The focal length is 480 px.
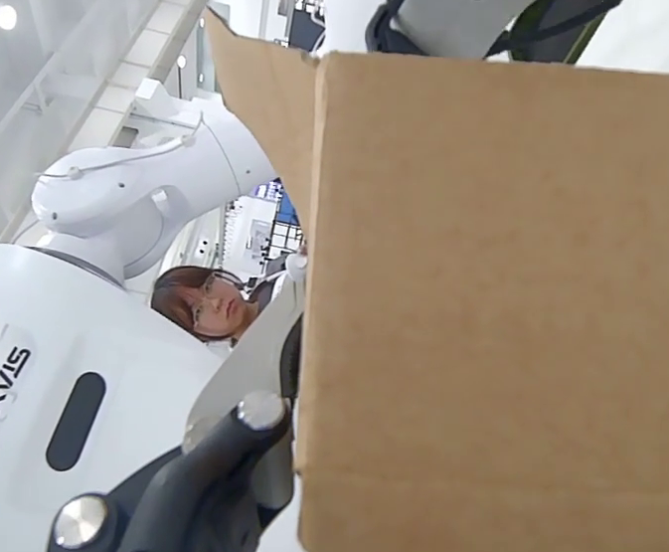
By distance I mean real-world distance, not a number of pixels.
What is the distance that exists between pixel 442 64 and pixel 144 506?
91 millimetres

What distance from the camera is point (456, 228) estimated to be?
71 mm

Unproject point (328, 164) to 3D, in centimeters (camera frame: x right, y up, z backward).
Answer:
(-0.1, 1.8, -7.6)

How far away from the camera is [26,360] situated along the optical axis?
318 mm

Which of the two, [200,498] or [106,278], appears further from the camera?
[106,278]

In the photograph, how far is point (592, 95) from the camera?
8.6cm

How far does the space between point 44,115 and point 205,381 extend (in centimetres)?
589.7

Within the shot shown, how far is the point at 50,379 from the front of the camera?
322 mm

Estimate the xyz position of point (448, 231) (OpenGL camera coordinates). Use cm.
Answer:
(1.7, 0.7, -7.0)

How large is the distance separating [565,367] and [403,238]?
28 mm

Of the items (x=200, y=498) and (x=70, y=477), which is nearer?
(x=200, y=498)

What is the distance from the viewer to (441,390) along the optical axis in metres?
0.059

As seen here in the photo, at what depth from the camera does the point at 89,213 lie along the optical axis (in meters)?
0.465

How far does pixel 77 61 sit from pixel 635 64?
634.4cm

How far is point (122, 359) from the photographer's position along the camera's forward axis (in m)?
0.367

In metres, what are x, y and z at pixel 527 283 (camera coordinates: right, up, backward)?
(0.027, -0.001, -0.066)

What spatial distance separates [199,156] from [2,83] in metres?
5.472

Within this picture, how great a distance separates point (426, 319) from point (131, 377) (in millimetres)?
354

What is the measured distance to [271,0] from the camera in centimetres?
627.3

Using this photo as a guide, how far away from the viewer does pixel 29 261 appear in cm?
39.0

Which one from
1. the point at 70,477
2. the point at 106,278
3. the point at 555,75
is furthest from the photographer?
the point at 106,278

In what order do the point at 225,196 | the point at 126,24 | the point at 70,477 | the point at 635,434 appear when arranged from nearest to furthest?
the point at 635,434 → the point at 70,477 → the point at 225,196 → the point at 126,24

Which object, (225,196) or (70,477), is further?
(225,196)
